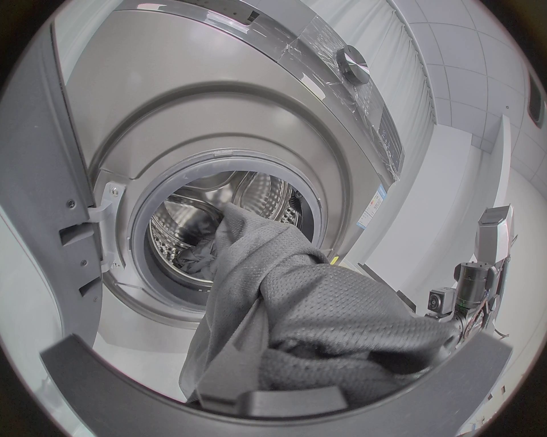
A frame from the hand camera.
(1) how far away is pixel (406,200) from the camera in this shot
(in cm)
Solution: 178.9
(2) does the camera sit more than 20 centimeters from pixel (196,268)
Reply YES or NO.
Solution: YES
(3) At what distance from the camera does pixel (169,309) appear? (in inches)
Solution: 9.1
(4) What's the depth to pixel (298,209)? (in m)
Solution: 0.299
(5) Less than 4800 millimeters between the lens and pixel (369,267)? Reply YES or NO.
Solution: YES
